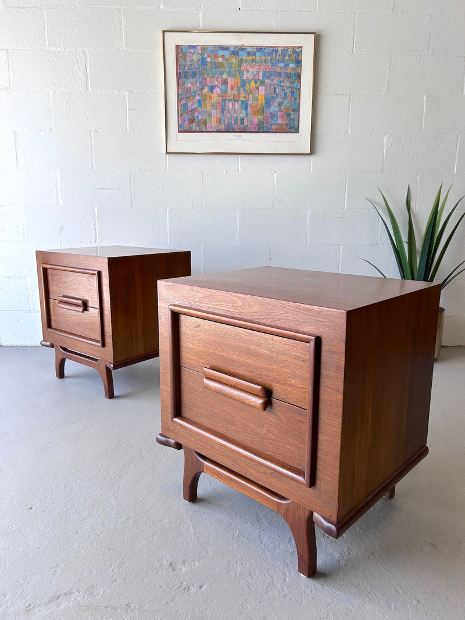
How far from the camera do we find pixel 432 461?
1.44 m

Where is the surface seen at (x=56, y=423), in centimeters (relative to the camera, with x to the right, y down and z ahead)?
(-67, 43, 171)

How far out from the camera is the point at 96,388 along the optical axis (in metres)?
2.07

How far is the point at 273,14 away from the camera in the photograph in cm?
236

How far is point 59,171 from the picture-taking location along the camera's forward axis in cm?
256

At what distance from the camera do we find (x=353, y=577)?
97 centimetres

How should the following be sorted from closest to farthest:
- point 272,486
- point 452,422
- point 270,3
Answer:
point 272,486, point 452,422, point 270,3

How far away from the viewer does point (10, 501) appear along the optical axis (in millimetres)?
1224

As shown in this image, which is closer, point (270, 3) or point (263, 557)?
point (263, 557)

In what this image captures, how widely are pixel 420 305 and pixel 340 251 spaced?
1650mm

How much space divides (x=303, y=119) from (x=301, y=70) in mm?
248

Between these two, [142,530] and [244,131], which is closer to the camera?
[142,530]

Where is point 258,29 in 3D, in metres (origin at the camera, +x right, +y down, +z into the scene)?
(0.14, -1.49, 2.37)

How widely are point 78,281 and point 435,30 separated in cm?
227

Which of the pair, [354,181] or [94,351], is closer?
[94,351]

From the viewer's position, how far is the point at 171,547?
1.06 meters

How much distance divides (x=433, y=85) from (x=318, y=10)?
738 millimetres

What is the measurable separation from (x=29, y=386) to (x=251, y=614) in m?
1.57

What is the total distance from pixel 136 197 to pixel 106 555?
78.0 inches

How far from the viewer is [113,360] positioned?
187 cm

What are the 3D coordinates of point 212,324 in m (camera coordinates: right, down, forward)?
(-0.05, 0.03, 1.04)

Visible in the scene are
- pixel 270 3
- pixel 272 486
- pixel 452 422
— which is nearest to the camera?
pixel 272 486

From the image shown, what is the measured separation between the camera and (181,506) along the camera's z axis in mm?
1212
